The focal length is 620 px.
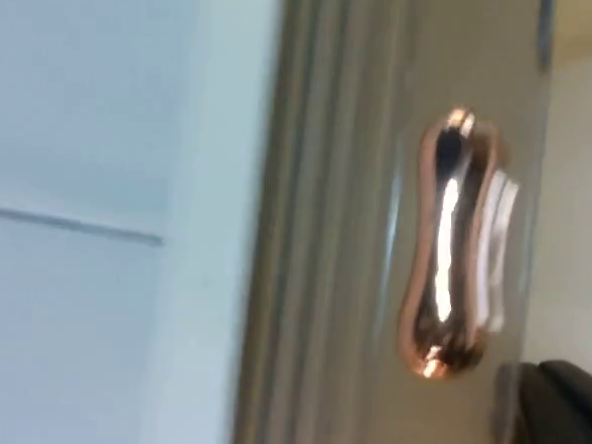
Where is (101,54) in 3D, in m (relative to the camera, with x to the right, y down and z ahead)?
(-0.112, -0.096, 0.360)

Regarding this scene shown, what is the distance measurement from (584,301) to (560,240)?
0.035 m

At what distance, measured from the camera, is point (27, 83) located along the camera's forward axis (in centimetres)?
33.6

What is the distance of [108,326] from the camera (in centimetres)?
37.5

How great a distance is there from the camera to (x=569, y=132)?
1.114 feet

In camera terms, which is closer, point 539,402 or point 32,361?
point 539,402

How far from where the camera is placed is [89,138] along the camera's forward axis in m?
0.360

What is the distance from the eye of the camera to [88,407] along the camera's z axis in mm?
373

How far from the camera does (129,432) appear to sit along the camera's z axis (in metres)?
0.392

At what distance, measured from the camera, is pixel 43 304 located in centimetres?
35.0

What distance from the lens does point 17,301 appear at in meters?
0.341

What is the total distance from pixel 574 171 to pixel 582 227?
3.0 cm

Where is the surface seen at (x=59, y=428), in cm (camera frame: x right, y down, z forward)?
(-13.9, 12.2, 36.3)

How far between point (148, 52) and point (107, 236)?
11.4 cm

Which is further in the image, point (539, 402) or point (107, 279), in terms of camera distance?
point (107, 279)

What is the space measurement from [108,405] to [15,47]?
214mm
